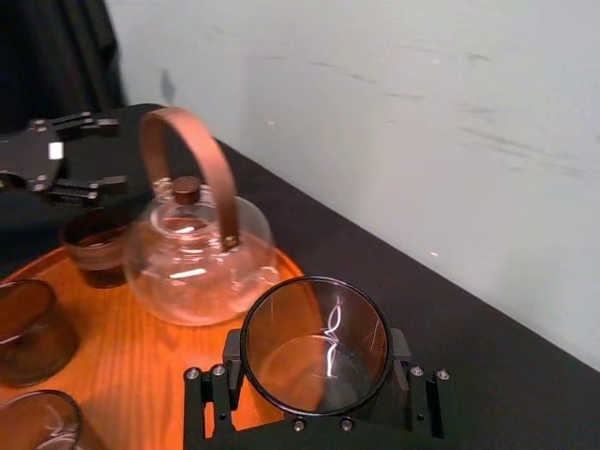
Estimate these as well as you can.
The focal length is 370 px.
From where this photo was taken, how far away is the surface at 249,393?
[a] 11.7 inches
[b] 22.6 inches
a
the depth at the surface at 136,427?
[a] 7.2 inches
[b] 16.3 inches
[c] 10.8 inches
c
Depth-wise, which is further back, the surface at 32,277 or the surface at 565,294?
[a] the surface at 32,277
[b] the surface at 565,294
a
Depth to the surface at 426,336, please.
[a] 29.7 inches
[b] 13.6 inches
b
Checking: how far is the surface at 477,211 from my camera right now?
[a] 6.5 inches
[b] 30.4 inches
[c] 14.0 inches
c
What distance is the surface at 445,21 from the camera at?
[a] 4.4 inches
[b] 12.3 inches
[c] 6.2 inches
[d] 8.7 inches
b
